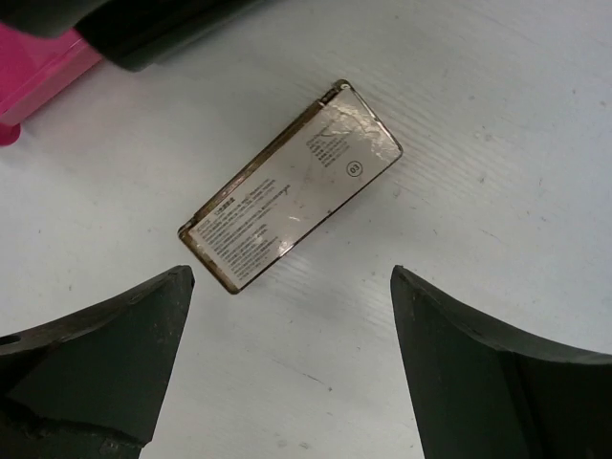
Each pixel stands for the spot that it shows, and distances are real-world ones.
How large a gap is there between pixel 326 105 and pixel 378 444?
217mm

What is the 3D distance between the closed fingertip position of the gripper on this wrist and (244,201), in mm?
76

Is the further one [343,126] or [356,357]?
[356,357]

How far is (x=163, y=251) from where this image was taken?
234 millimetres

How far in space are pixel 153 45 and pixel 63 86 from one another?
61mm

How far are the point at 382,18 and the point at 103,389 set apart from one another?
20.2cm

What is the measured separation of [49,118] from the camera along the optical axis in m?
0.22

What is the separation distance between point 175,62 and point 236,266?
12.0 cm

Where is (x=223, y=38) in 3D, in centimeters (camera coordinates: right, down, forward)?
(-4.5, -10.7, 20.3)

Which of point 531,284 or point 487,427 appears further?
point 531,284

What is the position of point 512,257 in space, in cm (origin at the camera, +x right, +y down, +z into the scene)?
(11.7, 1.3, 21.2)

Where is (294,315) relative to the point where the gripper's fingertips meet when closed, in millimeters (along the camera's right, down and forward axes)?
(-1, 33, 85)

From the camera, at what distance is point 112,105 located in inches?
8.57

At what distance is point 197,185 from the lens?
22.3cm

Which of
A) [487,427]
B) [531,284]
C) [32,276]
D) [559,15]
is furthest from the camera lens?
[32,276]

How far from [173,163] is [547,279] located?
22.8cm

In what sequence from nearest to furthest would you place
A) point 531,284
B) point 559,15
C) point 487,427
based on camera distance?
point 487,427, point 559,15, point 531,284

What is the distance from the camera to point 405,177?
0.21 m

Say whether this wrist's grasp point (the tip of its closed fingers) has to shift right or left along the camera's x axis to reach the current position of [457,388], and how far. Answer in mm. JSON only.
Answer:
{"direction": "right", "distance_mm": 42}

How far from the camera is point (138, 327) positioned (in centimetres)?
10.3

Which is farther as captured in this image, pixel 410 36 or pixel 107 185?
pixel 107 185

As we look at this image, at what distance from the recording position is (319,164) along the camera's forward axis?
0.20 m

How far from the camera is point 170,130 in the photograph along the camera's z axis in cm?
21.7

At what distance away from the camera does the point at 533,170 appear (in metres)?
0.20

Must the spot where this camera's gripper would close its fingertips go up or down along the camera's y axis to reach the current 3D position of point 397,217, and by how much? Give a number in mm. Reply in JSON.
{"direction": "up", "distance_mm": 27}

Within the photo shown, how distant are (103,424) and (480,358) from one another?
3.37 inches

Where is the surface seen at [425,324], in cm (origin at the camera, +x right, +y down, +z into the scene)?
(3.5, 2.6, 11.0)
